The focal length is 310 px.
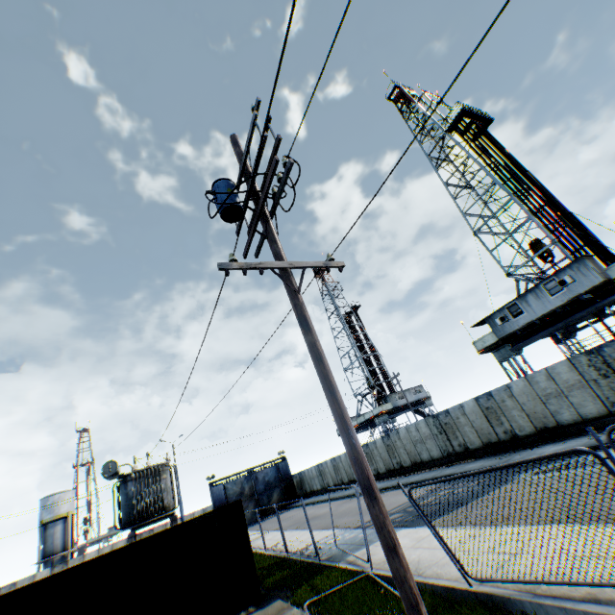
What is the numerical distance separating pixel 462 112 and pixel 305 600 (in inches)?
1371

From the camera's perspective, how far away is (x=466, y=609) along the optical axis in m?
5.48

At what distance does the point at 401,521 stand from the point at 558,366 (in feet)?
36.8

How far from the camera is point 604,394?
14469mm

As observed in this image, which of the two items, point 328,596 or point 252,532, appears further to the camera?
point 252,532

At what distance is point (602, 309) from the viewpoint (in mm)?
25375

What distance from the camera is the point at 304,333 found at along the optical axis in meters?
4.68

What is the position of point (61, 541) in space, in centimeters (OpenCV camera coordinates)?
(-3392, 3220, 4231)

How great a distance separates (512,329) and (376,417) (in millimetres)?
25329

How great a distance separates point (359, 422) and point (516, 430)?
29.0 metres

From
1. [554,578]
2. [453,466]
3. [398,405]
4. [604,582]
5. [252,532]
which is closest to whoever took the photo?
[604,582]

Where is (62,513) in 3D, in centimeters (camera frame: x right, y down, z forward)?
(-3465, 2920, 4356)

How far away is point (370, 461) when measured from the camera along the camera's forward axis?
3005cm

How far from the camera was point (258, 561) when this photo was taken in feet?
51.5

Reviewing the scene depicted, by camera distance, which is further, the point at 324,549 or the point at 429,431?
the point at 429,431

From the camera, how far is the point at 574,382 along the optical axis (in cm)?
1545

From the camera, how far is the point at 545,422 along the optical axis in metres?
16.7

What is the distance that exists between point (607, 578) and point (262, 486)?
44210mm

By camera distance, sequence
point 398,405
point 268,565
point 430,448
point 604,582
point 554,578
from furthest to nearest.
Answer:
point 398,405, point 430,448, point 268,565, point 554,578, point 604,582

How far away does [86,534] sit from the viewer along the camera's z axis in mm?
79312

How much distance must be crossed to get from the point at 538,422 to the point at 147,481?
22.8 meters

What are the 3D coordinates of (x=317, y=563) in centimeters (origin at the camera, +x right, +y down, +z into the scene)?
(39, 984, 1181)

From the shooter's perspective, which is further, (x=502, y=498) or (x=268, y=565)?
(x=268, y=565)
